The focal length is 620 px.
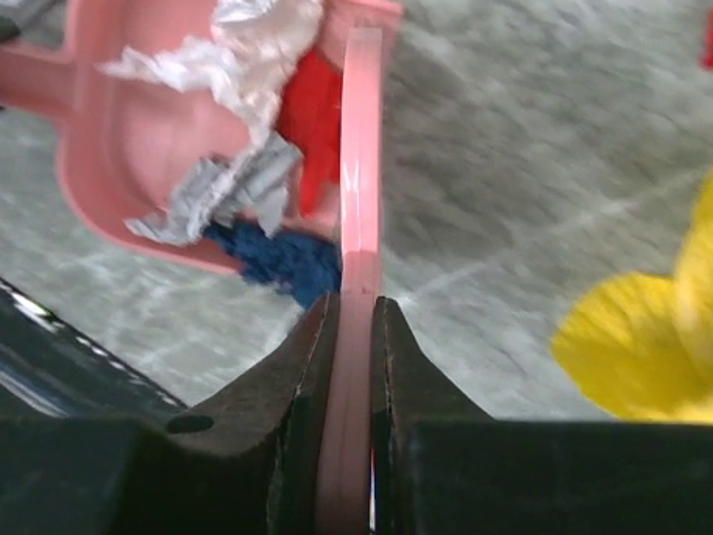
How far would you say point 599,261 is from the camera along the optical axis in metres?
0.28

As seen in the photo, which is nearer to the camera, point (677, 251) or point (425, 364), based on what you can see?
point (425, 364)

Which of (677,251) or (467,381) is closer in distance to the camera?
(677,251)

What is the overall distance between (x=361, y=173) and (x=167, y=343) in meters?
0.25

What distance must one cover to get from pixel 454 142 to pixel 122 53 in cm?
15.2

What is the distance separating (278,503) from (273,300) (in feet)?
0.93

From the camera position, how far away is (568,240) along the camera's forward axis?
28.1 cm

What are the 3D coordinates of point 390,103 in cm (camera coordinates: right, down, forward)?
(1.5, -7.3, 26.8)

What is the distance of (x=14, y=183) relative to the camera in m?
0.33

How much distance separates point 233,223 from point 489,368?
15.2 centimetres

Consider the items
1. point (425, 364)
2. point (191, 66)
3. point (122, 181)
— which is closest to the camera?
point (425, 364)

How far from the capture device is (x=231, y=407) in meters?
0.08

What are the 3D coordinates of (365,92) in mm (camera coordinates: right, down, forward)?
(2, -45, 156)

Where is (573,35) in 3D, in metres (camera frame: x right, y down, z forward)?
(0.087, -0.093, 0.238)

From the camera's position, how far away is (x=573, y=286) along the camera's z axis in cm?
29.2

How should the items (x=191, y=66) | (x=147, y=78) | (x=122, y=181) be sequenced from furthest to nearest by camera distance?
1. (x=122, y=181)
2. (x=147, y=78)
3. (x=191, y=66)

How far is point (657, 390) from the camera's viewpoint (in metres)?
0.25

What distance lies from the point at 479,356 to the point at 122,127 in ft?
0.69

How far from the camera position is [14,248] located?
356 millimetres

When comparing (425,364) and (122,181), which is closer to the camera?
(425,364)

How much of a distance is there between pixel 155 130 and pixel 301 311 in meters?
0.12

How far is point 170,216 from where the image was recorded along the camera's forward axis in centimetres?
29.9

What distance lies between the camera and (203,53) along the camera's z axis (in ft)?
0.82
